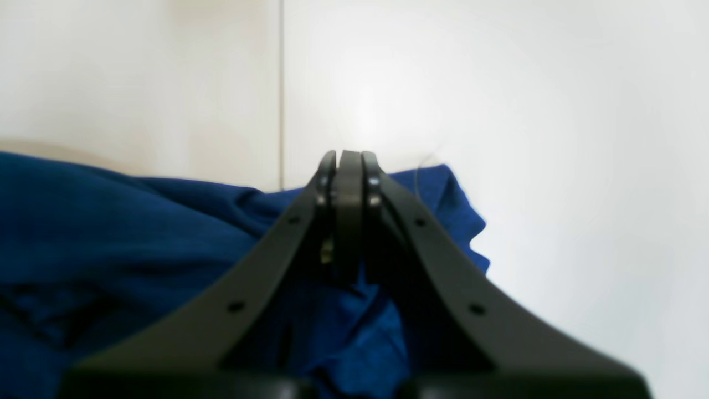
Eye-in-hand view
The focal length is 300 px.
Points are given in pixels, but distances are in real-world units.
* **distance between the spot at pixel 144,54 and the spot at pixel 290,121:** 8 centimeters
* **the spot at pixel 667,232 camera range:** 15 centimeters
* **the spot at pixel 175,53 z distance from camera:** 15 centimeters
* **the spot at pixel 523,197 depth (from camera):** 15 centimeters
